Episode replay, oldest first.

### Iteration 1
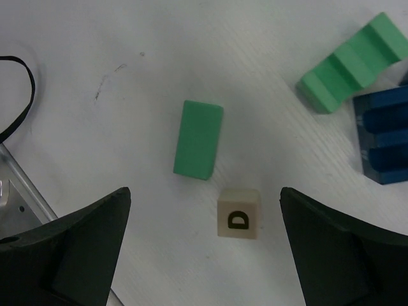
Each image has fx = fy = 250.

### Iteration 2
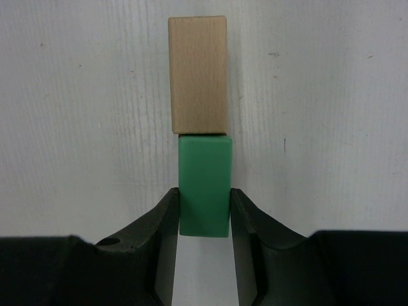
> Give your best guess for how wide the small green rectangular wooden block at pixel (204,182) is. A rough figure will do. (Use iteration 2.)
About 3 centimeters.
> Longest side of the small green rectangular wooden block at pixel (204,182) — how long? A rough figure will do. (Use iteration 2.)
About 6 centimeters.

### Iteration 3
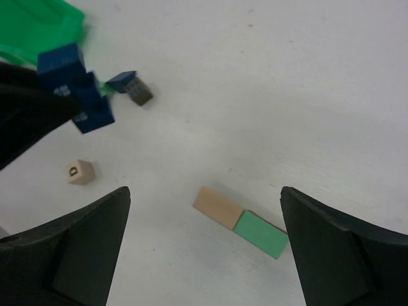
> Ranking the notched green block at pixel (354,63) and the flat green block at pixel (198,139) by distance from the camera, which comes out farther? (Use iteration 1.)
The flat green block.
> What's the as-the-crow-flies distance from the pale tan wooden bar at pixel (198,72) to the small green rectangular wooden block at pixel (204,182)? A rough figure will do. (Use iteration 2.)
About 6 centimeters.
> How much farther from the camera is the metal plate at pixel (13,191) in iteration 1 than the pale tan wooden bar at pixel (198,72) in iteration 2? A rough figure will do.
11 centimeters.
